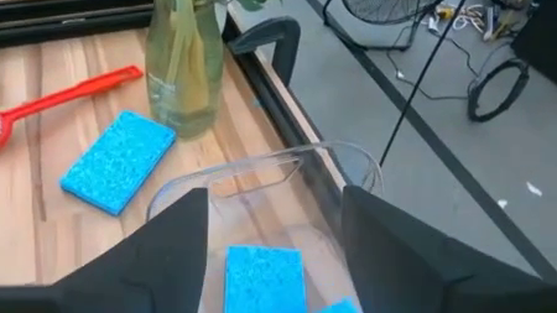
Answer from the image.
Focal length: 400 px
> Along the viewing direction, how far away is the spot at [367, 129]?
about 171 cm
> Along the viewing direction, how far away is the spot at [472, 177]?
about 165 cm
> Along the viewing direction, how far away is the spot at [524, 198]?
about 163 cm
